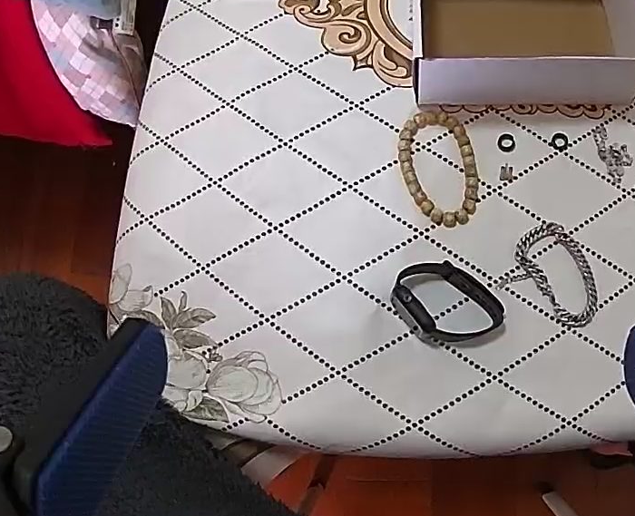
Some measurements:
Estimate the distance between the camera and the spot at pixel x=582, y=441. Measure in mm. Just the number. 350
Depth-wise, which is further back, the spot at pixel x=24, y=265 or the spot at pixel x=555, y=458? spot at pixel x=24, y=265
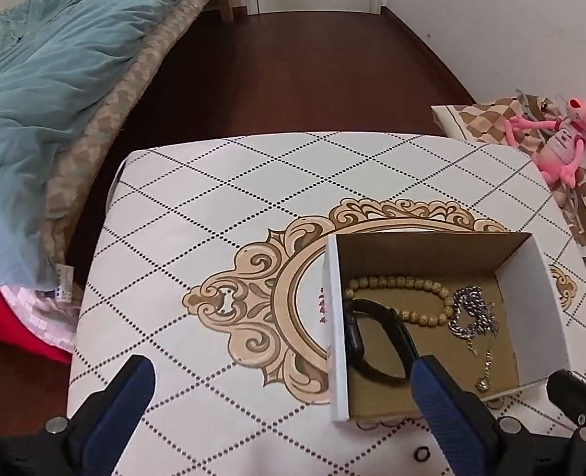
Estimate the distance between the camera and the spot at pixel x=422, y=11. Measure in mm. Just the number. 1333
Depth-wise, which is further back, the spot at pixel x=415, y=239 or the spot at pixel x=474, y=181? spot at pixel x=474, y=181
